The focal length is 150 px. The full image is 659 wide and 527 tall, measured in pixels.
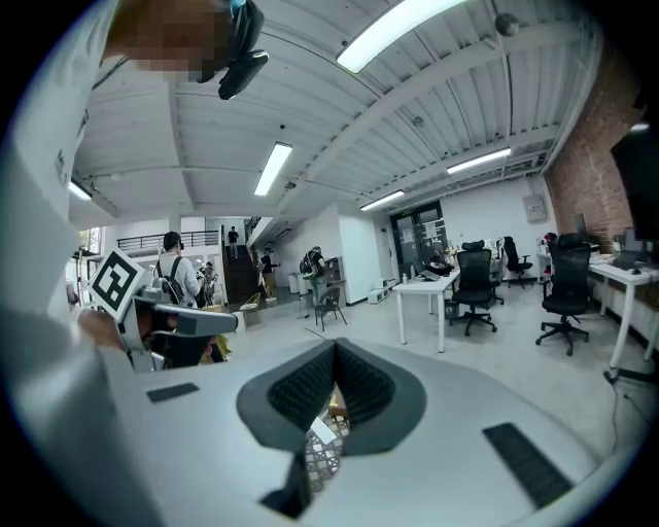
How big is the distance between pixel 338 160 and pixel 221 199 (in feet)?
8.346

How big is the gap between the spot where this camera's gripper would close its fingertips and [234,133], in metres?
2.403

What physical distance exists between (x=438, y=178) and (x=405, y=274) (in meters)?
2.982

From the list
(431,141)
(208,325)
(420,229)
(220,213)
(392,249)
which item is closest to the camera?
(208,325)

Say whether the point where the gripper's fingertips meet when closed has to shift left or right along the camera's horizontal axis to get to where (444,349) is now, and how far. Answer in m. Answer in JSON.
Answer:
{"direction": "right", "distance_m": 1.219}

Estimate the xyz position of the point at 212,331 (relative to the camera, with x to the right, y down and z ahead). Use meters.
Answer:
(-0.154, 0.088, 0.154)

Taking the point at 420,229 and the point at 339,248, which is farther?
the point at 420,229

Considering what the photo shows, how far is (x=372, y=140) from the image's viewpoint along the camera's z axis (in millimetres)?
1948

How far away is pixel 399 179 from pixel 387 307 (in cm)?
293.7

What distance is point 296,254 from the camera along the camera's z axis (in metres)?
5.418

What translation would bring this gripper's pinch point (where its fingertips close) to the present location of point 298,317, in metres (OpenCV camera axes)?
(-0.871, 1.252, 3.322)

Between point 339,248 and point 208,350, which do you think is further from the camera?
point 339,248

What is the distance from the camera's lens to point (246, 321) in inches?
120.03

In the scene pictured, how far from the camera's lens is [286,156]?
5.113ft

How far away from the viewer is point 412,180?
2.985m

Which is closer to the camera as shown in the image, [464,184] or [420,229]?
[464,184]

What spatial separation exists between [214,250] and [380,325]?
8027 millimetres

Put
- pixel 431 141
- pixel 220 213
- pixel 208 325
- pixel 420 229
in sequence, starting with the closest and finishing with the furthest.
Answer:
pixel 208 325, pixel 431 141, pixel 220 213, pixel 420 229

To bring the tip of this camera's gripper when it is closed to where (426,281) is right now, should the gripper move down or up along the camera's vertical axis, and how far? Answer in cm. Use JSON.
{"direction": "down", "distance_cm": 19.5}

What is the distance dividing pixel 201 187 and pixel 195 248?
574.6 centimetres

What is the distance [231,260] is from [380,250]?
564.3 centimetres

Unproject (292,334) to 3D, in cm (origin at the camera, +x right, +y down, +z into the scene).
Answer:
(-76.3, 129.1, 255.2)

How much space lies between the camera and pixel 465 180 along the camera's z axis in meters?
3.040

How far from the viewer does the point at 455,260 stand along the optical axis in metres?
2.586

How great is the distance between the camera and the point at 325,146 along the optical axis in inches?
78.23

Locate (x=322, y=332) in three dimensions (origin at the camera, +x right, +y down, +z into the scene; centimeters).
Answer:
(-22.0, 121.0, 247.4)

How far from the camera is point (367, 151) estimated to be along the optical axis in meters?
2.213
